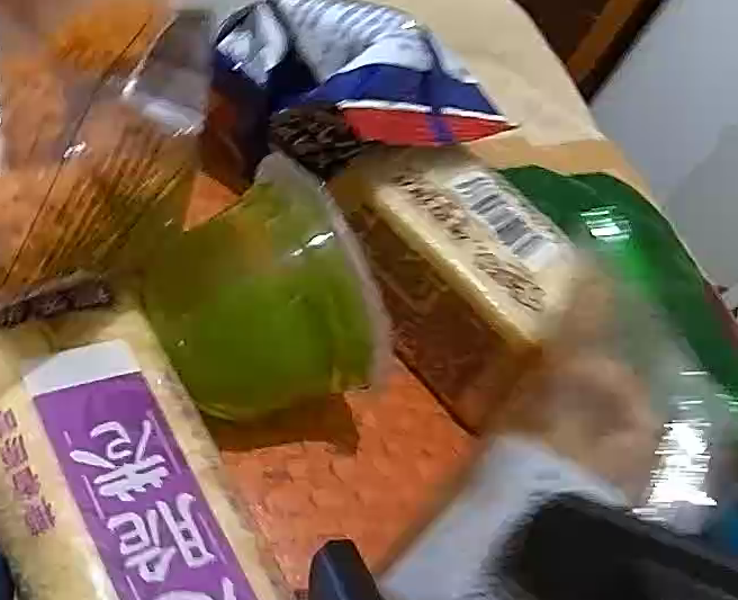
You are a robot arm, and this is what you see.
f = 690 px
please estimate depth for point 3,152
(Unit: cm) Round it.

Point 3,152 sits about 10 centimeters away.

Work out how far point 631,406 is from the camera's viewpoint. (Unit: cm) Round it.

I'd estimate 12 centimeters.

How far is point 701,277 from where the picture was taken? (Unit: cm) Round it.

It's roughly 31 centimeters from the lens.

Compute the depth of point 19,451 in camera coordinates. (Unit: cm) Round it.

About 9 centimeters.

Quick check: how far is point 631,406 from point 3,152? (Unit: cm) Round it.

11 centimeters

